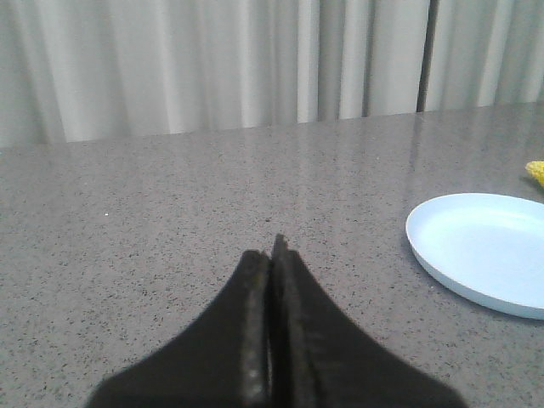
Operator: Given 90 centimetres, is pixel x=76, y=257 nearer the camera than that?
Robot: yes
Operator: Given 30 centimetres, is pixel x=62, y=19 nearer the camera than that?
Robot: no
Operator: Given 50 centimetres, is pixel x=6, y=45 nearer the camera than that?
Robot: no
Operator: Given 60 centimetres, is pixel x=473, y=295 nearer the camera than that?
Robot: yes
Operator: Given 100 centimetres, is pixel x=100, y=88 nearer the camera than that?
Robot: yes
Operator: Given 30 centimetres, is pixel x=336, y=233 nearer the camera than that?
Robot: no
